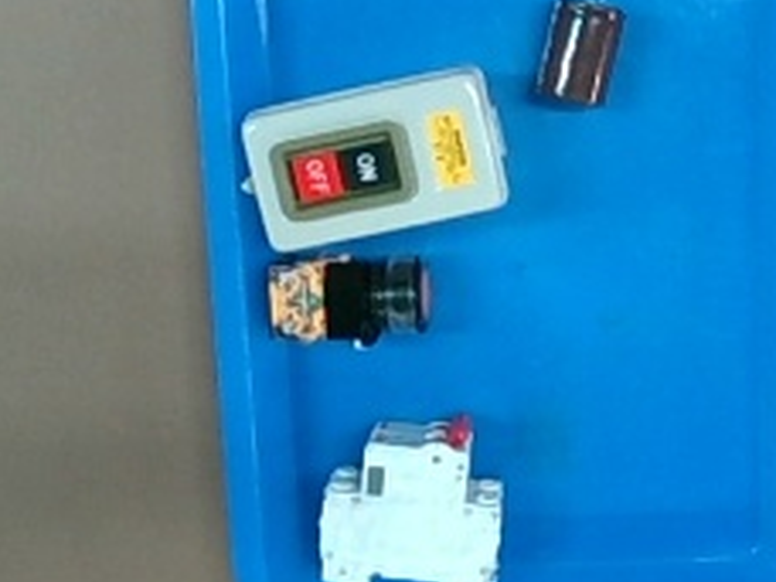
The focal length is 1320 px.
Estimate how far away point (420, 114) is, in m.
0.524
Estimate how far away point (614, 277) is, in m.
0.589
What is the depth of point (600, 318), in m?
0.592
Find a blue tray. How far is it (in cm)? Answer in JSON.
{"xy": [631, 335], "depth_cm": 59.4}
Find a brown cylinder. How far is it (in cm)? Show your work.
Location: (583, 28)
Opposite edges: (567, 104), (592, 2)
Span in pixels = sqrt((592 - 567)**2 + (104 - 2)**2) = 105 px
Real span ~ 4.3 cm
Distance from the camera = focal length * real span / span in pixels = 1320 * 4.3 / 105 = 54.1 cm
